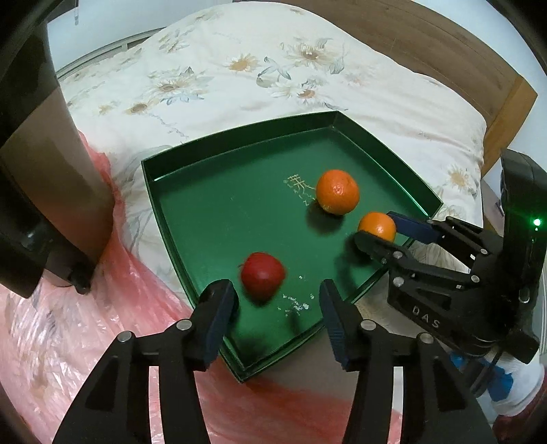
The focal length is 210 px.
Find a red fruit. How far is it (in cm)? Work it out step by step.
Location: (262, 276)
Opposite edges: (242, 263), (277, 290)
Size in pixels = √((277 − 242)² + (290 − 263)²) = 44 px
Real size ≈ 3.1 cm
Depth = focal length × real size ÷ size in pixels = 210 × 3.1 ÷ 44 = 14.8 cm
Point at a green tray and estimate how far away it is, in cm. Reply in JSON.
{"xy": [191, 212], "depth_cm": 19.0}
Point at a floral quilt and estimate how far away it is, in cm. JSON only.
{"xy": [239, 68], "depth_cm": 39.0}
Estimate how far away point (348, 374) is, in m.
0.128
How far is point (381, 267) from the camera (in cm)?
17.9
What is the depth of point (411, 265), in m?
0.114
